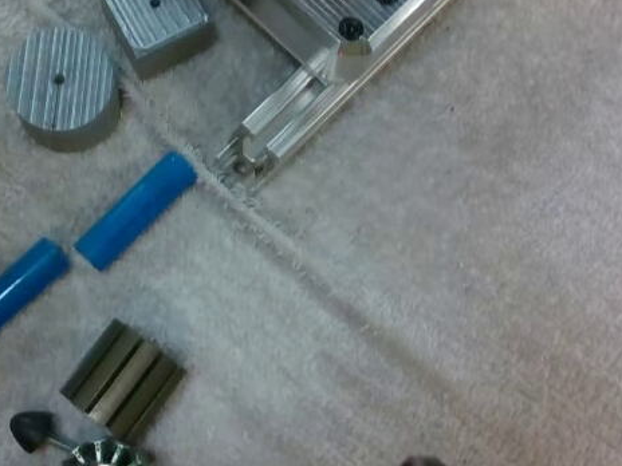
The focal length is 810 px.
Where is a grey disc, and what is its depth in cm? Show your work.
Position in the image: (59, 78)
Endpoints: (54, 28), (70, 150)
Apparent size = sqrt((70 - 54)^2 + (150 - 28)^2) = 123 px
True size: about 5.4 cm
Distance = focal length * true size / apparent size = 810 * 5.4 / 123 = 35.6 cm
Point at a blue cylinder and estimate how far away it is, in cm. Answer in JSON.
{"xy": [44, 263], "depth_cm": 36.7}
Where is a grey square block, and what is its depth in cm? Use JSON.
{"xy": [158, 18], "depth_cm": 37.1}
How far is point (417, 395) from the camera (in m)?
0.374
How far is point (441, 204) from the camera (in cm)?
39.0
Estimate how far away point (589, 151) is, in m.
0.395
